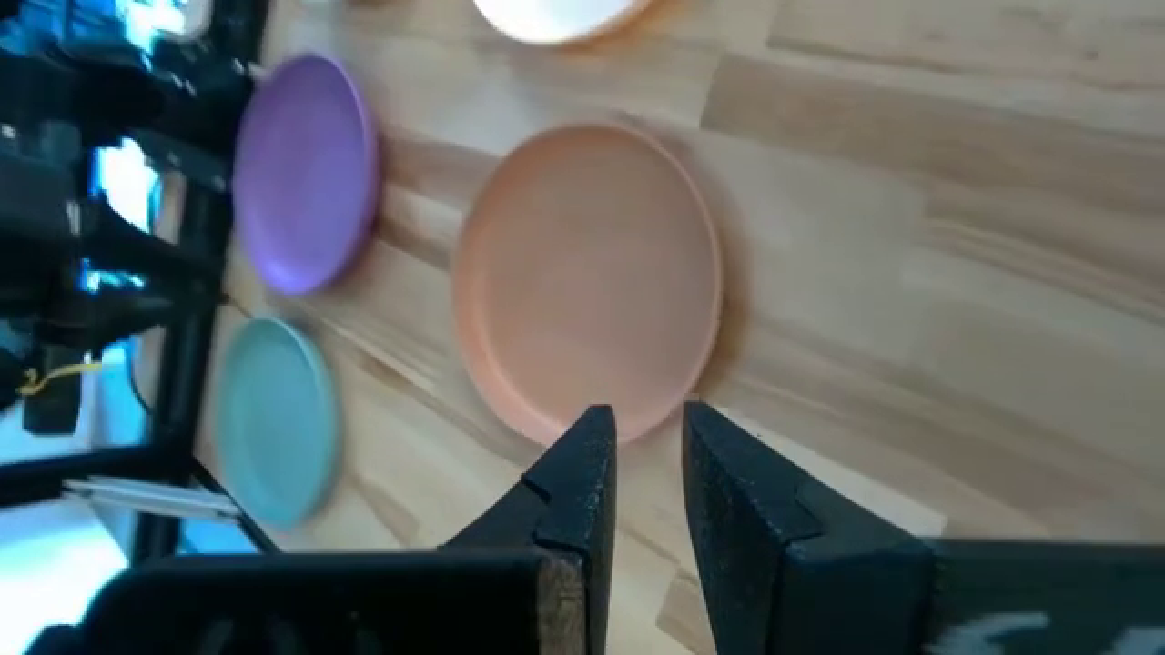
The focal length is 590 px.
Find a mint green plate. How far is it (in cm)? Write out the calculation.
Position in the image: (277, 421)
Edges: (277, 319), (277, 526)
Size in pixels = 526 - 319 = 207 px
Actual size ≈ 19.0 cm
Distance from the camera = focal length * actual size / size in pixels = 590 * 19.0 / 207 = 54.2 cm
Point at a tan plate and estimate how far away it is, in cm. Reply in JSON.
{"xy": [588, 281], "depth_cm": 35.3}
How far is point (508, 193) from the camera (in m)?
0.38
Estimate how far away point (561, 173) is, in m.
0.36
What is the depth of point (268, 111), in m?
0.52
